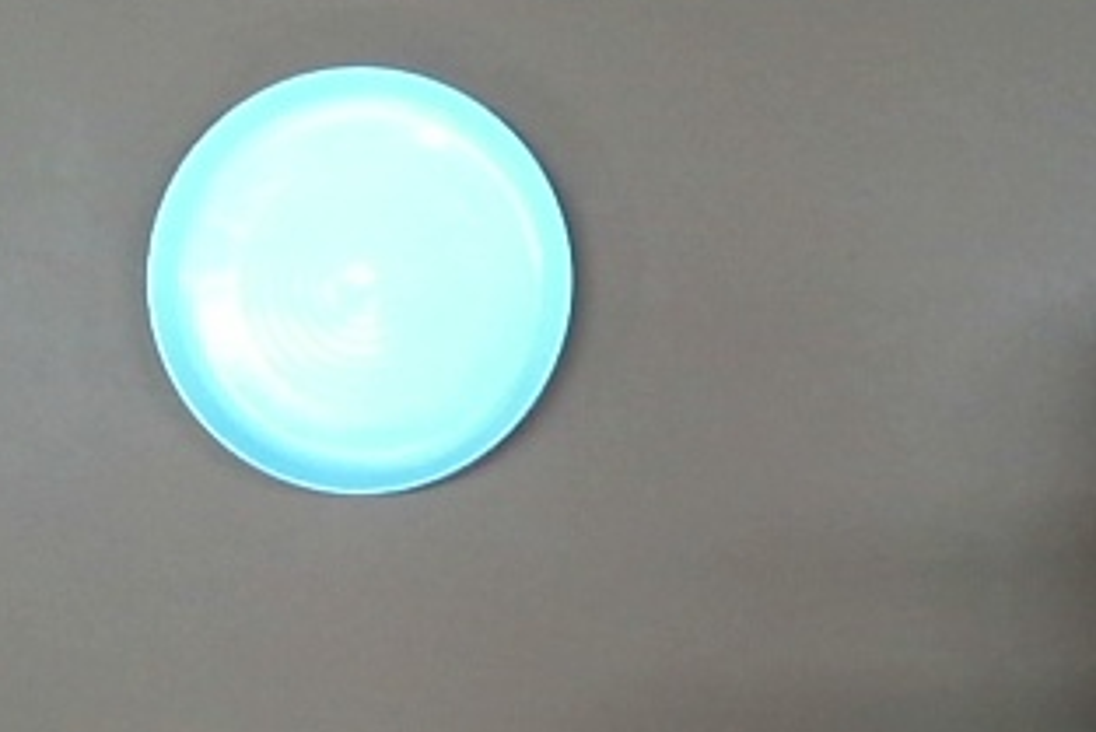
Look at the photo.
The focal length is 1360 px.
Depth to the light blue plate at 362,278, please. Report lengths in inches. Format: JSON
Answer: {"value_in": 23.8}
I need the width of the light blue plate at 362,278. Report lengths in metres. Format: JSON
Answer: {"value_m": 0.186}
